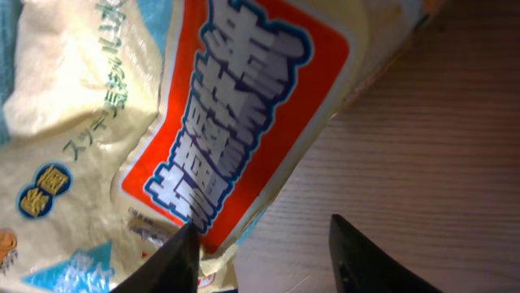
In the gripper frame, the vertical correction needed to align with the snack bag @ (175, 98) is 0.048 metres up.
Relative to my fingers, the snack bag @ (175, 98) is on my left.
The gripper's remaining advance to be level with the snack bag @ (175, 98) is 0.017 metres.
